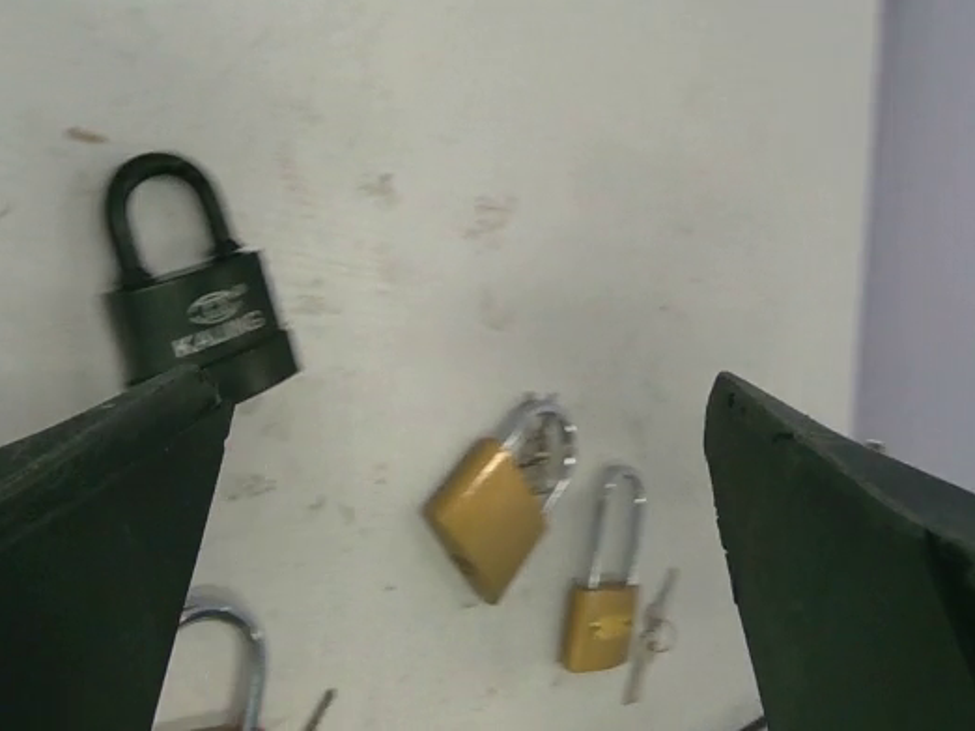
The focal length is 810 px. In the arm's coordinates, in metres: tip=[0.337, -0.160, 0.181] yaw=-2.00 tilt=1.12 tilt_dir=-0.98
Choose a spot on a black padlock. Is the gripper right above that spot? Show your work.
Black padlock: pixel (189, 315)
Going straight down, the gripper lands at: (92, 336)
Error right in the image ≈ 0.021 m
Error up in the image ≈ 0.007 m
Image right, in the arm's axes = (cos(yaw), sin(yaw)) = (cos(-2.00), sin(-2.00)) = (-0.416, -0.909)
Image up, in the arm's axes = (-sin(yaw), cos(yaw)) = (0.909, -0.416)
Move = error right * image right + error up * image up = 0.021 * (-0.416, -0.909) + 0.007 * (0.909, -0.416) = (-0.002, -0.022) m
New position = tip + move = (0.337, -0.160) + (-0.002, -0.022) = (0.335, -0.182) m
Length of the move = sqrt((-0.002)^2 + (-0.022)^2) = 0.022 m
Lined up (within 0.02 m)? 0.022 >= 0.02, so no
